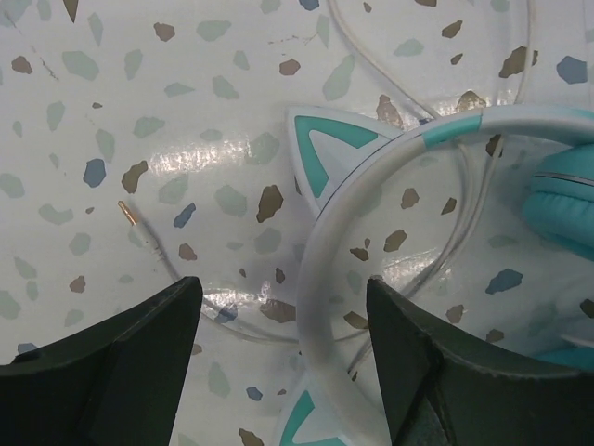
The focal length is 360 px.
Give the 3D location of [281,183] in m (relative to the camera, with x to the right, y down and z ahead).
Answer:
(-0.011, -0.022, 0.187)

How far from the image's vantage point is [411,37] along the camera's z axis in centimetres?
17.4

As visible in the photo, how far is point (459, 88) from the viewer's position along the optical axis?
6.92 inches

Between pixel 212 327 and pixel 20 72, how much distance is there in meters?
0.168

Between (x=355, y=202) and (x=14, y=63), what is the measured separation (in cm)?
19.1

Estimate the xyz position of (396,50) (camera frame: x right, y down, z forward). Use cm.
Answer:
(4.6, -8.5, 17.5)

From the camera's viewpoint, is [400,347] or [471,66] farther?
[471,66]

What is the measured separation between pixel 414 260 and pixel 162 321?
0.130 metres

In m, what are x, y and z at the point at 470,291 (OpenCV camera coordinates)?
(0.088, 0.034, 0.189)

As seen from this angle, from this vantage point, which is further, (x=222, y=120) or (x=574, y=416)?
(x=222, y=120)

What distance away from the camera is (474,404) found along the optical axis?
0.065m

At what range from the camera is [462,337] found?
0.088 meters

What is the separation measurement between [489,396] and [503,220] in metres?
0.145

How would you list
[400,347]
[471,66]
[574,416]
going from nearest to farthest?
[574,416]
[400,347]
[471,66]

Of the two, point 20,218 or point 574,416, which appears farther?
point 20,218

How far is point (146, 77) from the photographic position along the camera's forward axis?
0.184m

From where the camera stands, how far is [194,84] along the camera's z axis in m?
0.183

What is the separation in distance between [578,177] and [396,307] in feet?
0.287

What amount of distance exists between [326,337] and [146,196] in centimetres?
12.0

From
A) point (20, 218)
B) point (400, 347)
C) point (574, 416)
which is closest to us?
point (574, 416)

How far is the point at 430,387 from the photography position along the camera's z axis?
0.084m

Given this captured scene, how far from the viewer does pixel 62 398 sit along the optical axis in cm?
6.4

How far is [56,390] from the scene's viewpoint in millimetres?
62
